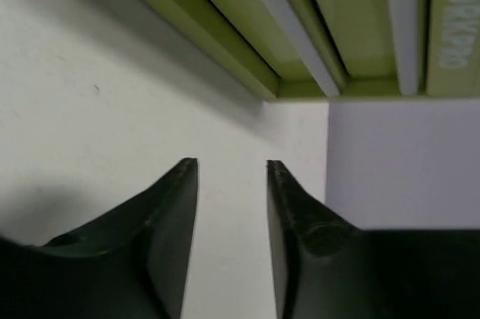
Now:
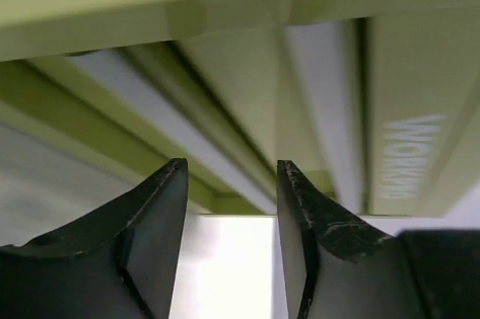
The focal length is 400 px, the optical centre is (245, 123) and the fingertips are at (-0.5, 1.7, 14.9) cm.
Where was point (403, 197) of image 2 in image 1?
[460, 66]
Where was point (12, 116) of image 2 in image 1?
out of view
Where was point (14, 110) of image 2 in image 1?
out of view
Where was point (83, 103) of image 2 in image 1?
out of view
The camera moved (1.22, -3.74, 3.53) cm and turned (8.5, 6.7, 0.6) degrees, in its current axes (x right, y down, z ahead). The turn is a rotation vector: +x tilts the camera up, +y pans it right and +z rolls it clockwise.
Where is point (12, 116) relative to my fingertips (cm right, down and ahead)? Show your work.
Match in image 1: out of view, so can't triangulate
Depth ≈ 15.4 cm
Right of the camera = (x − centre x) × depth / focal length = (12 − 245) × 15.4 / 400 = -9.0 cm
Down from the camera = (y − centre y) × depth / focal length = (116 − 123) × 15.4 / 400 = -0.3 cm
From the fingertips = (right, down, depth) − fingertips = (-9.0, -0.3, 15.4) − (-0.5, 1.7, 14.9) = (-8.5, -2.0, 0.5) cm
Between the fingers? no
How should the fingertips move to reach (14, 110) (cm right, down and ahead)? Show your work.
Match in image 1: out of view, so can't triangulate
Depth ≈ 14.9 cm
Right of the camera = (x − centre x) × depth / focal length = (14 − 245) × 14.9 / 400 = -8.6 cm
Down from the camera = (y − centre y) × depth / focal length = (110 − 123) × 14.9 / 400 = -0.5 cm
From the fingertips = (right, down, depth) − fingertips = (-8.6, -0.5, 14.9) − (-0.5, 1.7, 14.9) = (-8.1, -2.2, 0.0) cm
Between the fingers? no
